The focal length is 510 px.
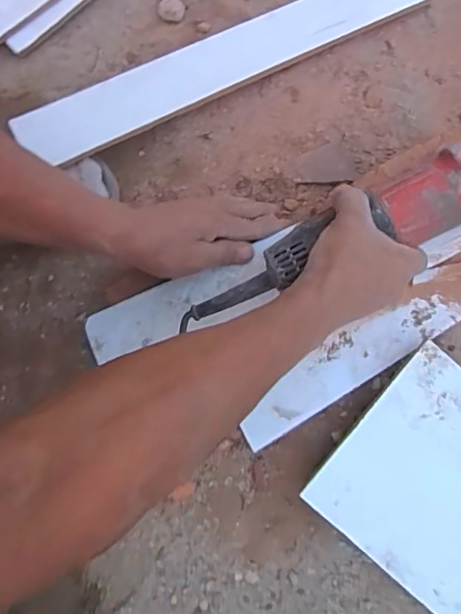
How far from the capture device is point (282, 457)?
1.723ft

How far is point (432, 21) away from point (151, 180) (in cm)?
39.3

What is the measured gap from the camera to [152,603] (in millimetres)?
526

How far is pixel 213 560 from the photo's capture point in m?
0.525

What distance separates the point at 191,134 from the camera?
540 millimetres

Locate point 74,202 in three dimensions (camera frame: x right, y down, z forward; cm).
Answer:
(-11.6, -8.6, 38.5)

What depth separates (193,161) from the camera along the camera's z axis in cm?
54.2

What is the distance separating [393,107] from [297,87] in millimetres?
112

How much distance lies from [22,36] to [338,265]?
45.2 cm

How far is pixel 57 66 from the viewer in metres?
0.553

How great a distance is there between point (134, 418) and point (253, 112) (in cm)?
38.6

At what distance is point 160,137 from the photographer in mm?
539

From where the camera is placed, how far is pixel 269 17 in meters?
0.538

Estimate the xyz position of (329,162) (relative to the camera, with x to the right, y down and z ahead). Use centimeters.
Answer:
(11.2, -17.0, 54.0)

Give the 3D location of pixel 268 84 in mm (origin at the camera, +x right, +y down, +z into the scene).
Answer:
(44, -261, 539)

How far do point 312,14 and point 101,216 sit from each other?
0.358 meters

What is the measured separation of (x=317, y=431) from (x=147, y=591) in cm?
21.0

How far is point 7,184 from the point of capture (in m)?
0.354
